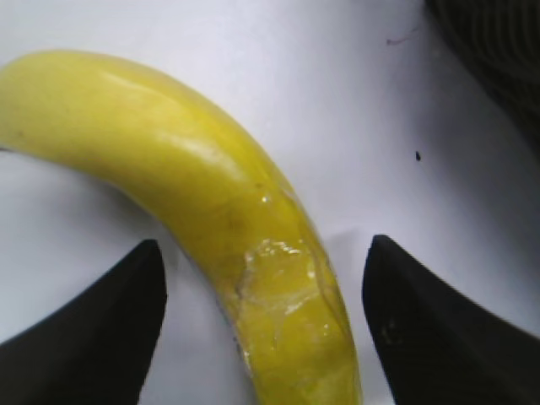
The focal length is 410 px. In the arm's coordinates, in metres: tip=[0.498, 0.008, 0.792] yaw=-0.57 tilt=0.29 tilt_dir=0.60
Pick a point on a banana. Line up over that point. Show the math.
Banana: pixel (202, 195)
Going straight down, the gripper lands at: (267, 273)
Offset right in the picture ≈ -0.017 m
Offset up in the picture ≈ 0.027 m
Picture right, in the arm's axes = (cos(yaw), sin(yaw)) = (cos(-0.57), sin(-0.57)) = (0.842, -0.540)
Picture up, in the arm's axes = (-sin(yaw), cos(yaw)) = (0.540, 0.842)
Move = offset right × picture right + offset up × picture up = -0.017 × (0.842, -0.540) + 0.027 × (0.540, 0.842) = (0.000, 0.032) m
New position = tip + move = (0.498, 0.008) + (0.000, 0.032) = (0.498, 0.040) m
Length of the move = √(0.000² + 0.032²) = 0.032 m
Lined up before moving (within 0.02 m)? 0.032 ≥ 0.02, so no
